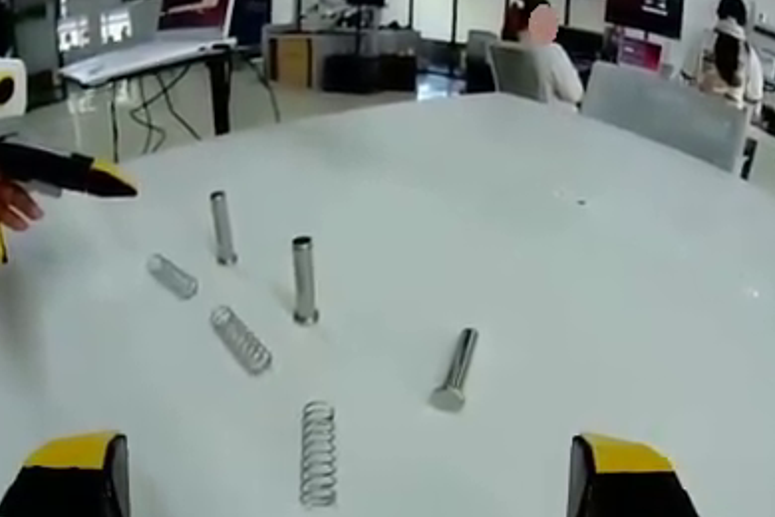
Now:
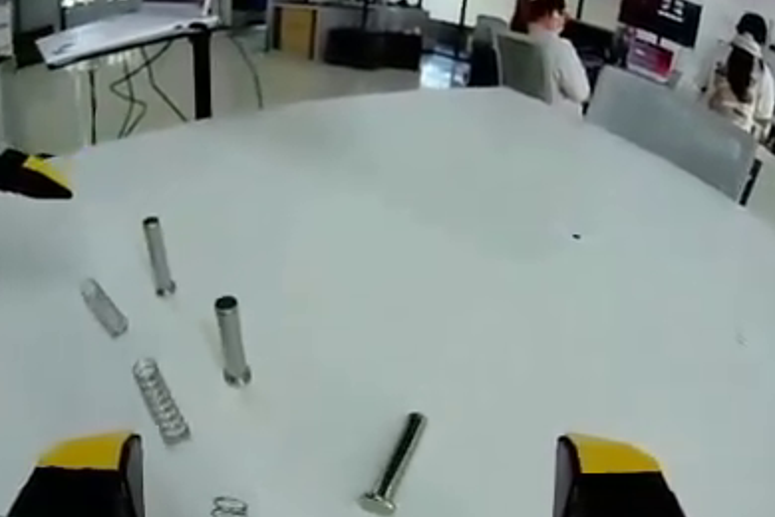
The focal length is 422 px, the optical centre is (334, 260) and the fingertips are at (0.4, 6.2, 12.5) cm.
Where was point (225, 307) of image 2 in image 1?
[301, 243]
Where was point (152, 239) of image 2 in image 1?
[217, 211]
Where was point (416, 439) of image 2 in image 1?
[472, 346]
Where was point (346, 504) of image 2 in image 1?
[420, 401]
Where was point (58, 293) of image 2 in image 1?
[122, 275]
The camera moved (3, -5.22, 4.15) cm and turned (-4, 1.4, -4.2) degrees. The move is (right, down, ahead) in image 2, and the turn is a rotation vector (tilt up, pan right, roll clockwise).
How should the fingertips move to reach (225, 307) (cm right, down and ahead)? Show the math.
In image 1: (301, 243)
Lens distortion: small
With the camera's turn undone = (301, 243) rotated by (4, -1.4, 4.2) degrees = (293, 211)
Parallax in y = 211 - 307 = -96 px
Pixels from centre = 211 - 260 = -49 px
Depth = (focal length * move down - pixels from centre * move ahead) / parallax = (422 * (-5.22) - (-49) * 4.15) / (-96) = (-2202.84 - (-203.35)) / (-96) = -1999.49 / (-96) = 20.8 cm
Right of the camera: about -5.5 cm
Down from the camera: about 2.4 cm
From the fingertips = (right, down, depth) - fingertips = (-5.5, 2.4, 20.8) - (0.4, 6.2, 12.5) = (-5.9, -3.8, 8.3) cm
Would the fingertips close on that exact spot? no
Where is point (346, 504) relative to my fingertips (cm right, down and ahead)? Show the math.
In image 1: (420, 401)
Lens distortion: too large to triangulate
Depth by eye: about 17.7 cm
Right of the camera: about 0.6 cm
Down from the camera: about 11.6 cm
From the fingertips = (right, down, depth) - fingertips = (0.6, 11.6, 17.7) - (0.4, 6.2, 12.5) = (0.2, 5.4, 5.2) cm
Would the fingertips close on that exact spot? no
